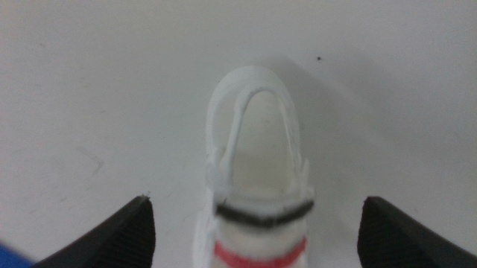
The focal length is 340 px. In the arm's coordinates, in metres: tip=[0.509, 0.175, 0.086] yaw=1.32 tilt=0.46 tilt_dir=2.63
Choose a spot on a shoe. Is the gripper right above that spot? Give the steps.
Shoe: pixel (256, 185)
Where the gripper would land: (237, 208)
Gap right in the picture ≈ 0.012 m
Gap up in the picture ≈ 0.011 m
Picture right, in the arm's axes = (cos(yaw), sin(yaw)) = (cos(1.32), sin(1.32)) = (0.248, 0.969)
Picture up, in the arm's axes = (-sin(yaw), cos(yaw)) = (-0.969, 0.248)
Move = gap right × picture right + gap up × picture up = 0.012 × (0.248, 0.969) + 0.011 × (-0.969, 0.248) = (-0.008, 0.014) m
Goal = tip + move = (0.509, 0.175) + (-0.008, 0.014) = (0.501, 0.189) m
Length of the move = √((-0.008)² + 0.014²) = 0.016 m
Lined up (within 0.02 m)? 0.016 < 0.02, so yes
